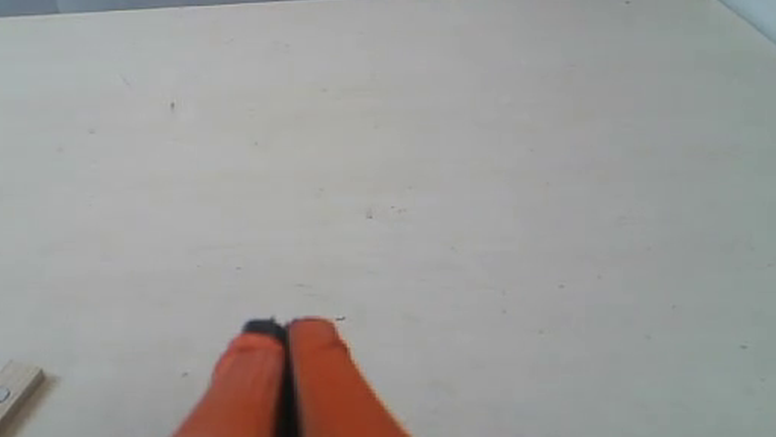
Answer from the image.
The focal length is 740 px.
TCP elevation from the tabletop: 17.1 cm
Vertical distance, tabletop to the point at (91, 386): 0.0 cm
